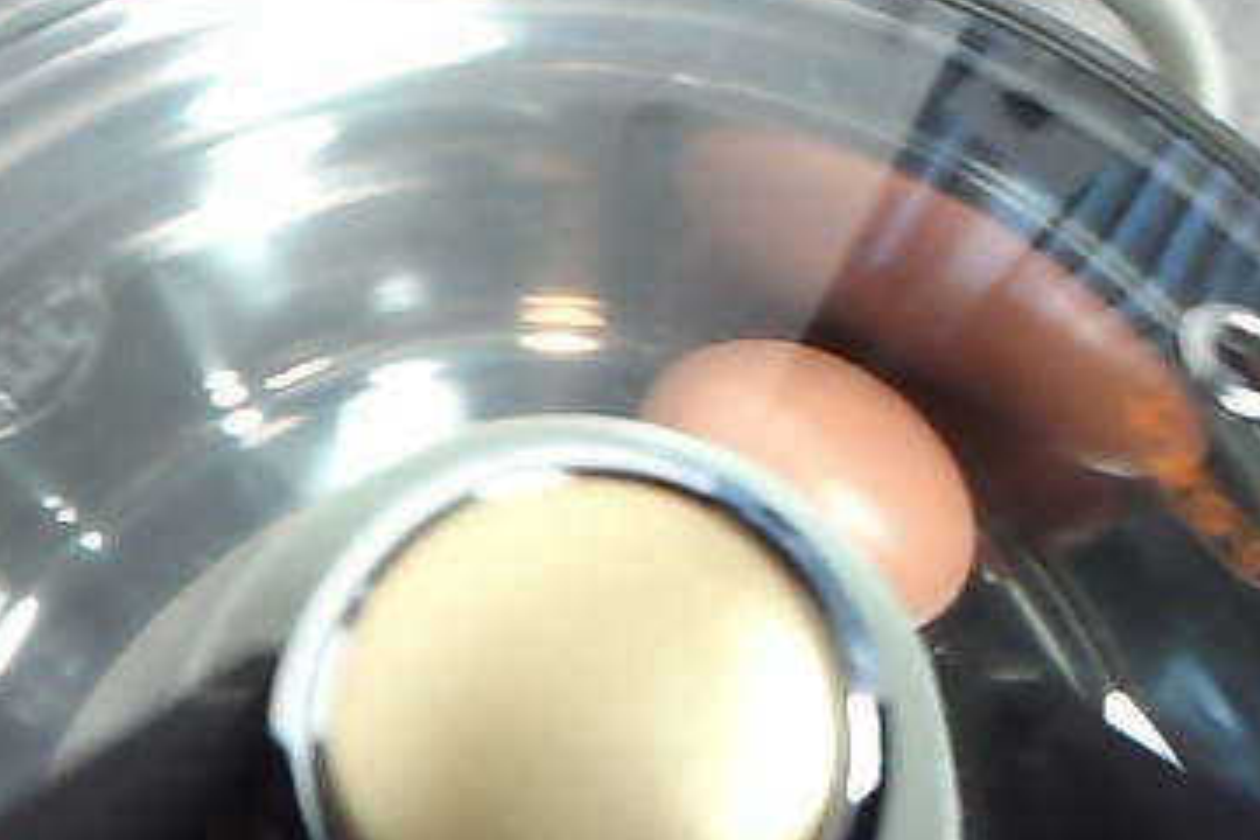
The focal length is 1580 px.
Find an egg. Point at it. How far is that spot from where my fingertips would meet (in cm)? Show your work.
Where the fingertips would meet: at (623, 690), depth ≈ 13.3 cm
Egg: at (827, 456), depth ≈ 24.8 cm
Ahead = object depth - fingertip depth = 24.8 - 13.3 = 11.5 cm
Right of the fingertips ≈ 3.2 cm
Down from the fingertips ≈ -1.3 cm
Total distance = √(ahead² + right² + down²) = √(11.5² + 3.2² + (-1.3)²) = 12.0 cm
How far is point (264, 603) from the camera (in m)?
0.137
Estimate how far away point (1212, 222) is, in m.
0.210
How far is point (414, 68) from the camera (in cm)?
22.1
